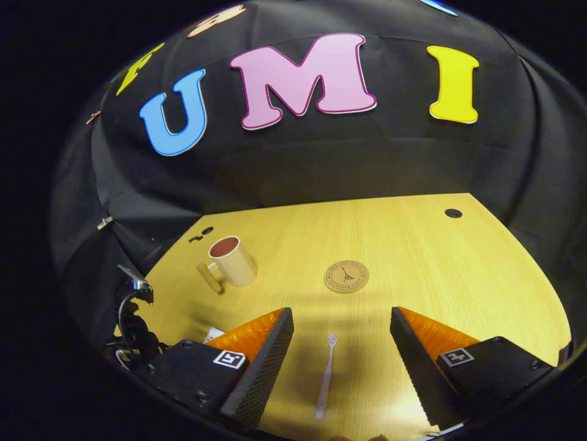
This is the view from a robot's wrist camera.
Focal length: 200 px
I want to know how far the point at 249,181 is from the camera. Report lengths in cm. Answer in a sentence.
From the lens, the point at 249,181 is about 64.4 cm away.
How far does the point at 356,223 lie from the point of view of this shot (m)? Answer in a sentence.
The point at 356,223 appears at a camera distance of 0.492 m.
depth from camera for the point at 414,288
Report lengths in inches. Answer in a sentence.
Measured from the camera, the point at 414,288 is 10.5 in away.
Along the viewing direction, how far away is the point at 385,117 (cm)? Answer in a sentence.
The point at 385,117 appears at a camera distance of 39.7 cm.
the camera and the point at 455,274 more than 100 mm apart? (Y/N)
Y
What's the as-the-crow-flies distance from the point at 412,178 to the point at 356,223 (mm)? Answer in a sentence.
The segment joining the point at 412,178 and the point at 356,223 has a length of 247 mm.
